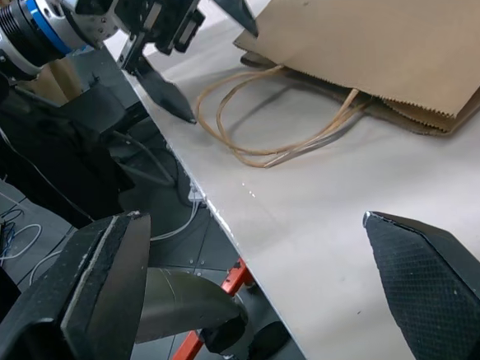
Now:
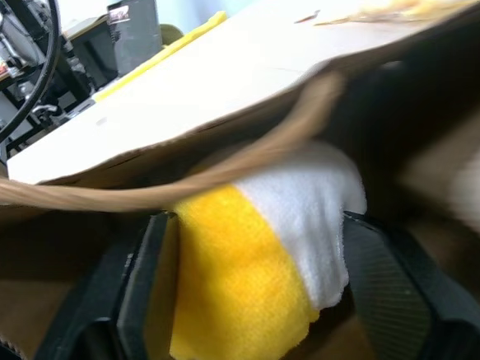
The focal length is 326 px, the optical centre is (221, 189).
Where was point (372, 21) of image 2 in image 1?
out of view
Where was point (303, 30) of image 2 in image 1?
out of view
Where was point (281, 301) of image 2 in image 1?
out of view
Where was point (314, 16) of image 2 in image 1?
out of view
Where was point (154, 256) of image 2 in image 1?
on the gripper
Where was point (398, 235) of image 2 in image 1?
on the gripper
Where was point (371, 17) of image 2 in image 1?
out of view
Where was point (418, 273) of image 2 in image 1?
on the gripper
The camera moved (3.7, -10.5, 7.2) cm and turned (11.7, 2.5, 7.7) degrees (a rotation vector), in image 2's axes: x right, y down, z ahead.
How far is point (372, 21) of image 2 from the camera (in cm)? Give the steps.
Same point in image 1: out of view, so can't triangulate
Depth by eye ≈ 41.1 cm
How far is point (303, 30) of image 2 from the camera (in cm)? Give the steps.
Same point in image 1: out of view, so can't triangulate
Depth by eye ≈ 48.3 cm
